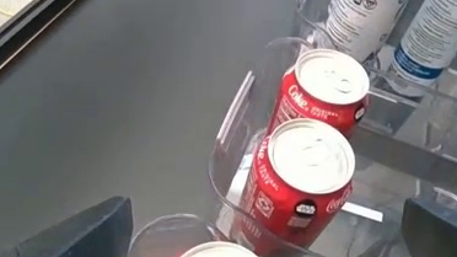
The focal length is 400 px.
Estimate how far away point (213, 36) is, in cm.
48.4
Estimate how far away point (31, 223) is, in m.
0.33
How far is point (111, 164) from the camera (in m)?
0.37
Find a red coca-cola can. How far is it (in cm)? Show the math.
Pixel: (326, 85)
Edges: (280, 89), (366, 94)
Apparent size = sqrt((366 - 280)^2 + (94 - 89)^2) = 86 px
True size ≈ 6.0 cm
Depth = focal length * true size / apparent size = 400 * 6.0 / 86 = 27.9 cm
